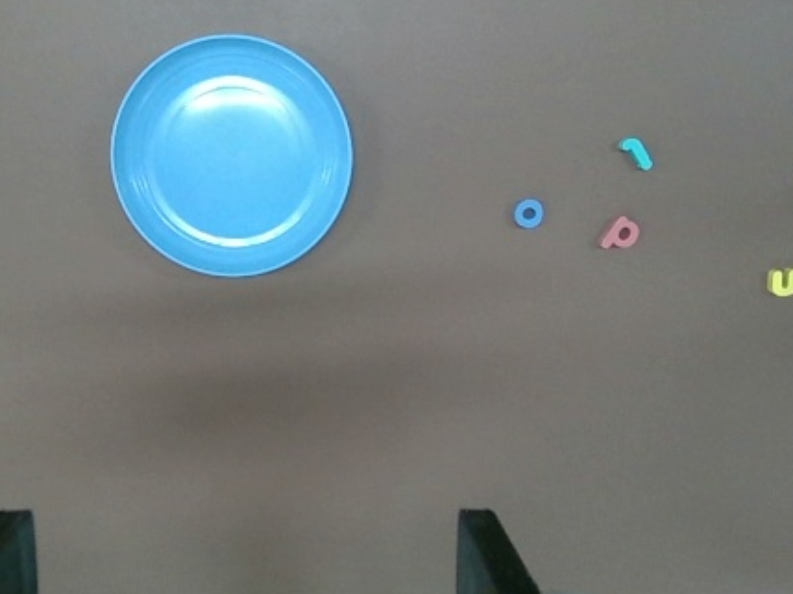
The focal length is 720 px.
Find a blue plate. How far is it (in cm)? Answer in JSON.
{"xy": [233, 154], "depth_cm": 60.5}
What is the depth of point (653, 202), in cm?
62.4
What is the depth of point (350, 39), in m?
0.595
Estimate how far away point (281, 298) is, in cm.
63.4
